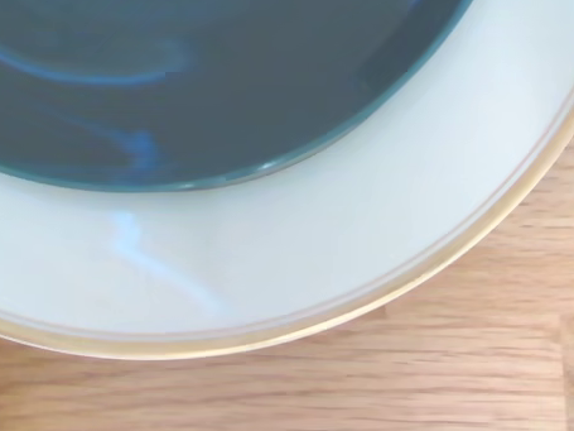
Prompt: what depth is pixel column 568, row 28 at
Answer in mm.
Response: Roughly 195 mm from the viewpoint.

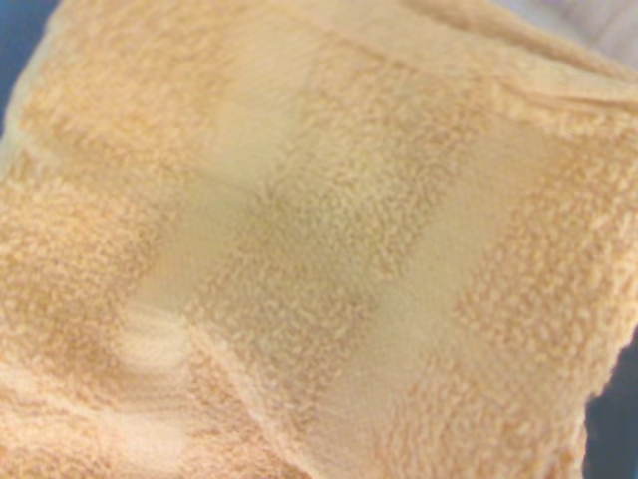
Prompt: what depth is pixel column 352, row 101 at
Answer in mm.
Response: Roughly 157 mm from the viewpoint.

